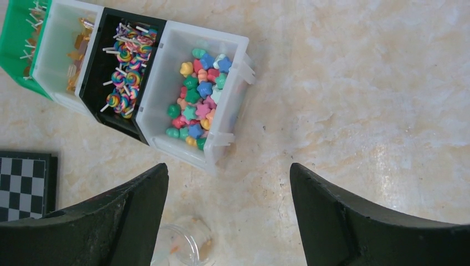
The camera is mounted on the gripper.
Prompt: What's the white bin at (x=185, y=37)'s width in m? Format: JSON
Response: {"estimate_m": 0.130}

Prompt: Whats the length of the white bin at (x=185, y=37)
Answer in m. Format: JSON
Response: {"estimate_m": 0.182}

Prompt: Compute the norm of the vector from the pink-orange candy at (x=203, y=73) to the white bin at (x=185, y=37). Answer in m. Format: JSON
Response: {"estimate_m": 0.055}

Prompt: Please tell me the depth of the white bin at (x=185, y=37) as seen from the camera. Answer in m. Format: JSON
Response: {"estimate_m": 0.330}

